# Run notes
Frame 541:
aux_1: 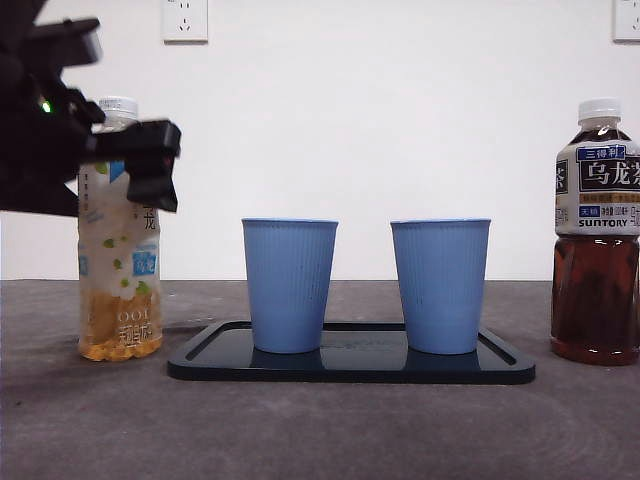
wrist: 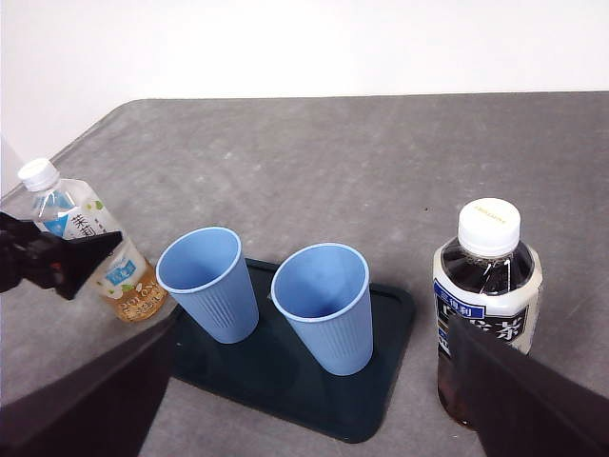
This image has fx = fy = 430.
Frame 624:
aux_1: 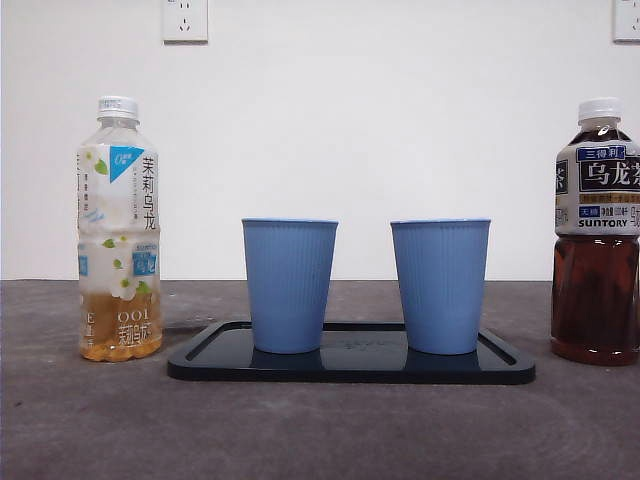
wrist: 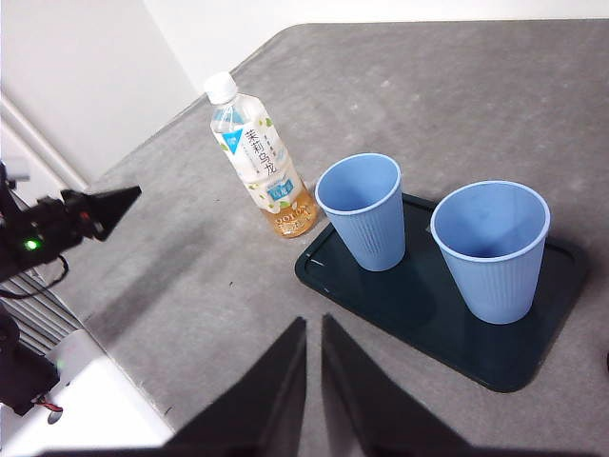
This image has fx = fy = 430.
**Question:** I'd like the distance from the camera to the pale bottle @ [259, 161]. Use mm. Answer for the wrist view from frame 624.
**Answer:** around 445 mm

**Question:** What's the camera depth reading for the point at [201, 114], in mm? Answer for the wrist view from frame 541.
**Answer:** around 865 mm

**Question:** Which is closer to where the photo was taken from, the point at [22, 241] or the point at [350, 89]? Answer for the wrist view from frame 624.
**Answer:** the point at [22, 241]

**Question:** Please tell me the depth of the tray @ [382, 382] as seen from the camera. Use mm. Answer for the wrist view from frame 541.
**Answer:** around 386 mm

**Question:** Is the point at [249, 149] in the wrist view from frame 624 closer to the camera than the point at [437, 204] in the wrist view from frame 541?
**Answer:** yes

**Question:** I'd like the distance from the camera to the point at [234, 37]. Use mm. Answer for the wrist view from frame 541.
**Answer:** around 781 mm

